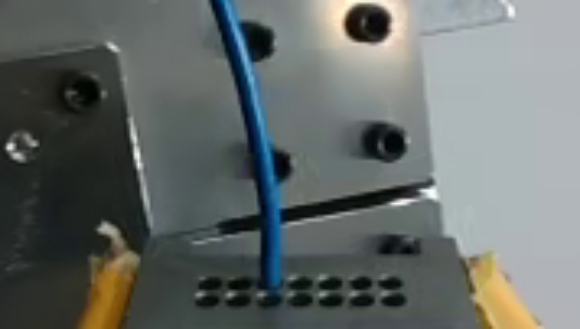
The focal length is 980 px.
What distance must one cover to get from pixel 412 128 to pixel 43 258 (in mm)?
96

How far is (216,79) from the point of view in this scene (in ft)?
0.78

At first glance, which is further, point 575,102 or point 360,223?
point 575,102

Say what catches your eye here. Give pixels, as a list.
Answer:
- blue cable [223, 14]

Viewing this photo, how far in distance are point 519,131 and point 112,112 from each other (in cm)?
12.9

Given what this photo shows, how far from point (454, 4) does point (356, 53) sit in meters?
0.04

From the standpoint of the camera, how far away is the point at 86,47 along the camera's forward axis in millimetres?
227

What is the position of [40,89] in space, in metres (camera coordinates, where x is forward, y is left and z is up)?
(0.224, 0.057, 0.017)

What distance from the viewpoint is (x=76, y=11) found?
0.745 feet

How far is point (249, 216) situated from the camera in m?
0.24

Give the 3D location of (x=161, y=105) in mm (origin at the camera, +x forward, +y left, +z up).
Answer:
(235, 31, 14)

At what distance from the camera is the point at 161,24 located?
23.2 cm

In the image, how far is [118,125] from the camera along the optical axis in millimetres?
228

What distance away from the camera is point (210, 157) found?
240mm

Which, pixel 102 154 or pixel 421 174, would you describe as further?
pixel 421 174

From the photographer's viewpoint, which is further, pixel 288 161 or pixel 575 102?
pixel 575 102

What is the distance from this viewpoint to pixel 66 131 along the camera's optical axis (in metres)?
0.23

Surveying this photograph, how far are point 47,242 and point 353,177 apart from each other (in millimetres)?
77
